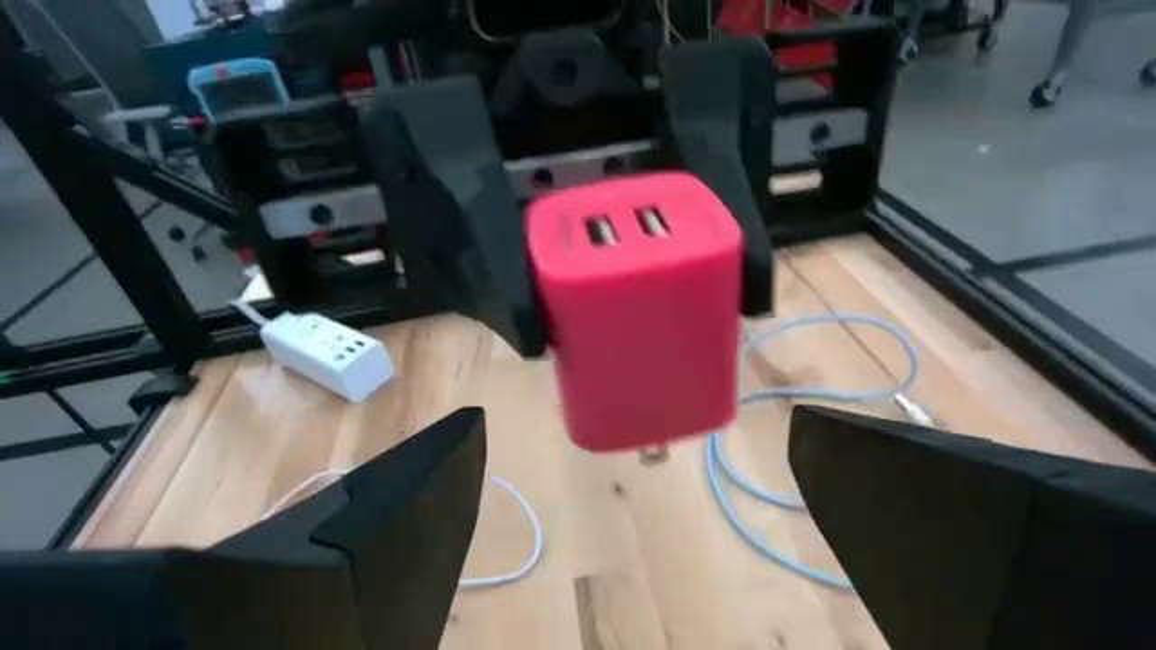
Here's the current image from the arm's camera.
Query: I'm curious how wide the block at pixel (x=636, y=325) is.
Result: ~31 mm.
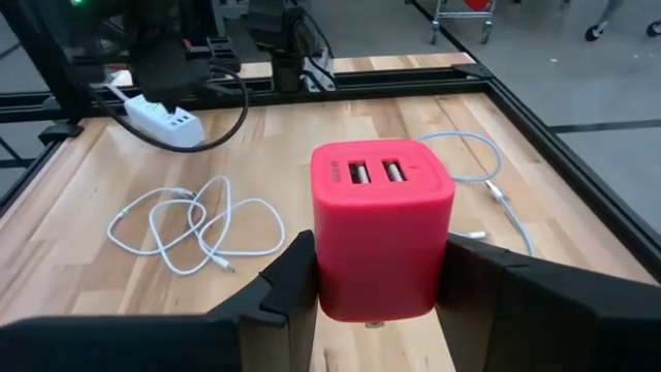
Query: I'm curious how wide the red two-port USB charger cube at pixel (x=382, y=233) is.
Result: ~32 mm.
